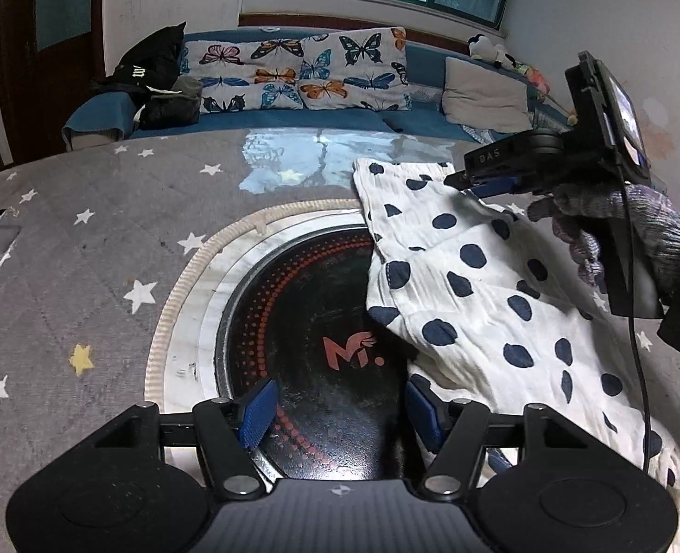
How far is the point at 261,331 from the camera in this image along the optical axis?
194 mm

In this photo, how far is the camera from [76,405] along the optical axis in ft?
0.452

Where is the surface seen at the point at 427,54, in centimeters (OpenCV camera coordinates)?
(47.9, -124.9, 159.8)

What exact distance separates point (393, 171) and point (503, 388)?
250 millimetres

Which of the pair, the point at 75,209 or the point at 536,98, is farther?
the point at 536,98

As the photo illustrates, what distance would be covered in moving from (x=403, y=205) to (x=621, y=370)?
231 millimetres

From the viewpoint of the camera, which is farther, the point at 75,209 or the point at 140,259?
the point at 75,209

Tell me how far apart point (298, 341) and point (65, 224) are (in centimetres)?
24.9

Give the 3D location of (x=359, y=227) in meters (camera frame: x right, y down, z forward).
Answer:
(0.015, -0.040, 0.279)

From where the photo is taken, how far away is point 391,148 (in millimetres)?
412

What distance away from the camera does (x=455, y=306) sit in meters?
0.187

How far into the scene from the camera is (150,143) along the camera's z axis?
1.189 feet

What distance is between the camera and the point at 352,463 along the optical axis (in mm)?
145

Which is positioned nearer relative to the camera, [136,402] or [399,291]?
[136,402]

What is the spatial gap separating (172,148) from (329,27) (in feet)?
6.277

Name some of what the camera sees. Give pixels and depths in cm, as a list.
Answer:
- black round hotplate (313,328): 20.1 cm

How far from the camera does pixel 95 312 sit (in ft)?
0.598

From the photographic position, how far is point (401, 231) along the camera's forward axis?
26.5 cm
